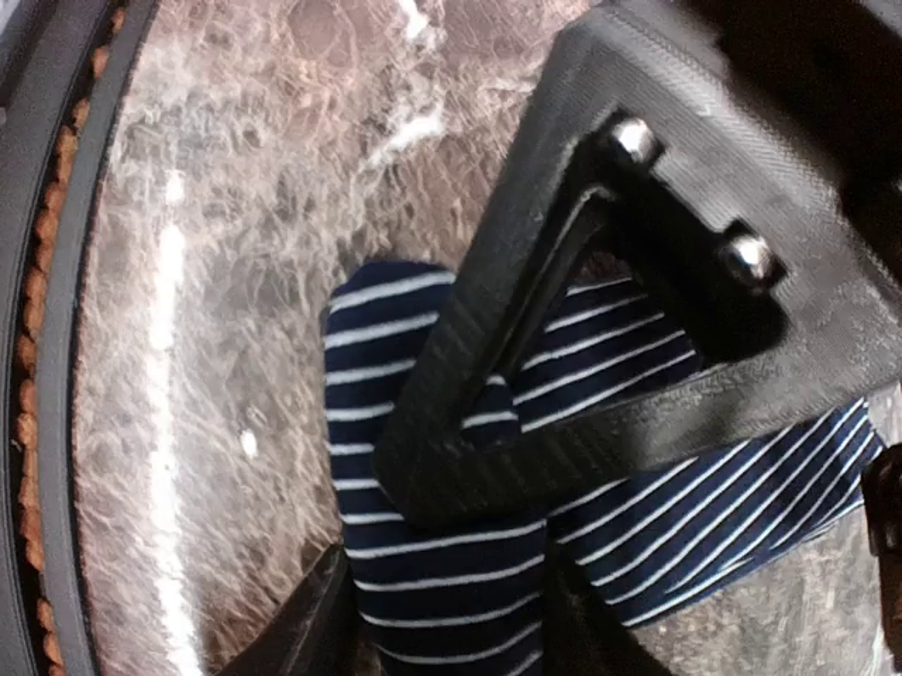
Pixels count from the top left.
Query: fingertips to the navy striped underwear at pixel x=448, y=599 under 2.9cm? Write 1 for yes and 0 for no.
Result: 1
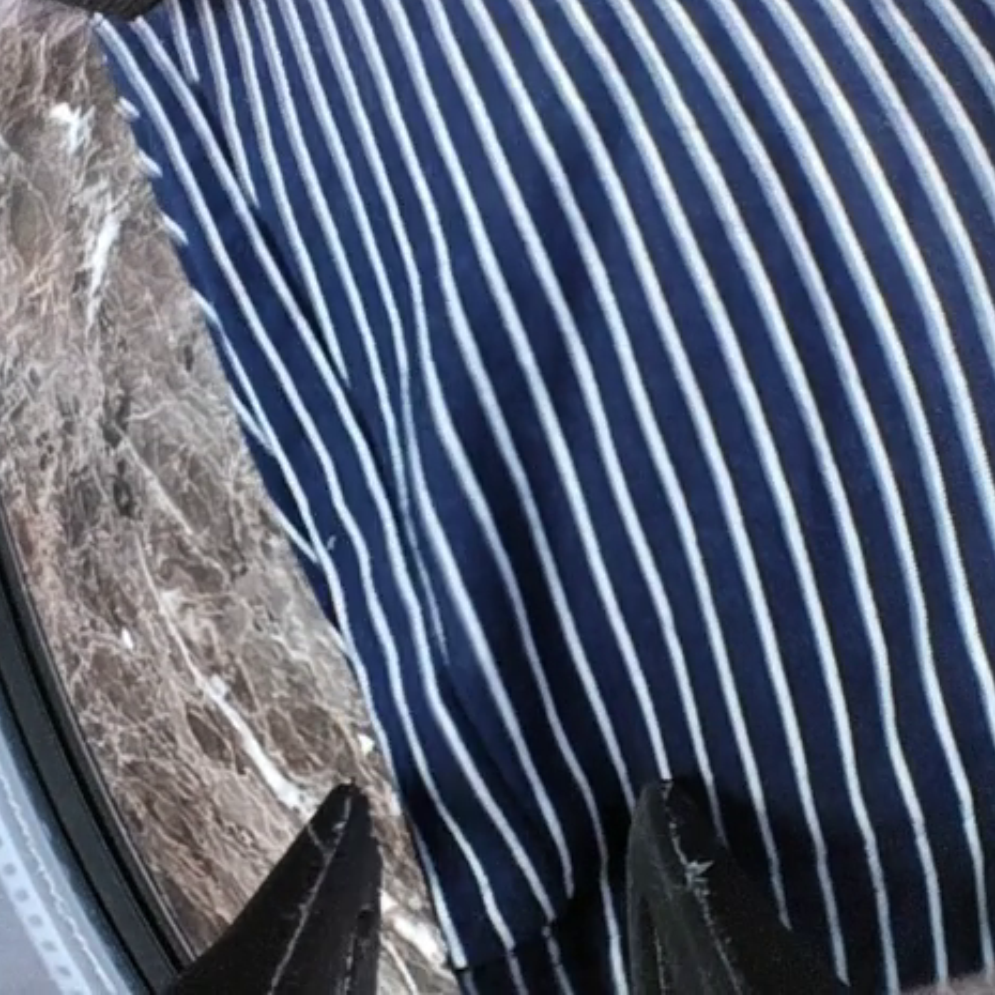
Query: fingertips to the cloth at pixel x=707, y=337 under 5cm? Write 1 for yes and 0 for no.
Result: 0
